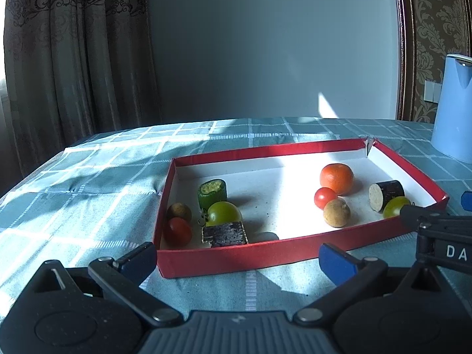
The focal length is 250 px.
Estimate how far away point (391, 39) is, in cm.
79.9
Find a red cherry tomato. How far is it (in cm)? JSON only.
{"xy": [325, 198], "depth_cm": 25.6}
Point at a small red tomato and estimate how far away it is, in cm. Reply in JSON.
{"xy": [178, 231], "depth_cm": 22.2}
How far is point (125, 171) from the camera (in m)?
0.393
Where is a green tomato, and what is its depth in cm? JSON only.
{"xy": [395, 206], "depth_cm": 22.0}
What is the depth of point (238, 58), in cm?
108.2
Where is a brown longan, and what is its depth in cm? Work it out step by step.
Position in the image: (178, 211)
Endpoints: (167, 209), (191, 214)
Size in the image = sqrt((191 - 167)^2 + (214 - 209)^2) = 25 px
True size ≈ 2.5 cm
Depth = focal length * true size / size in the image = 250 * 2.5 / 25 = 25.0 cm
